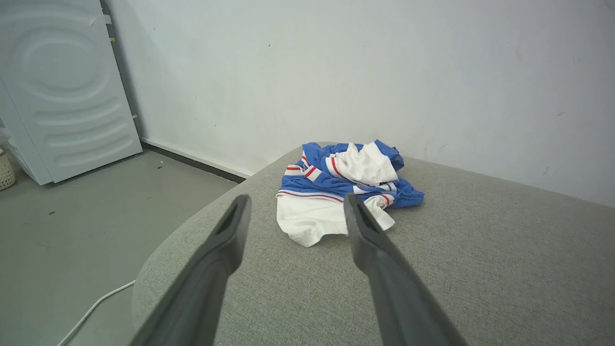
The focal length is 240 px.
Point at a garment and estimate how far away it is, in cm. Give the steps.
Location: (342, 168)
Endpoints: (277, 201), (396, 175)
Size in pixels = √((396 - 277)² + (201 - 175)²) = 122 px
Real size ≈ 17.3 cm
Depth = focal length · real size / size in pixels = 240 · 17.3 / 122 = 34.0 cm
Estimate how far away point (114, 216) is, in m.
0.89
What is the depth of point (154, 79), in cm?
109.3
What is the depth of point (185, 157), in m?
1.27
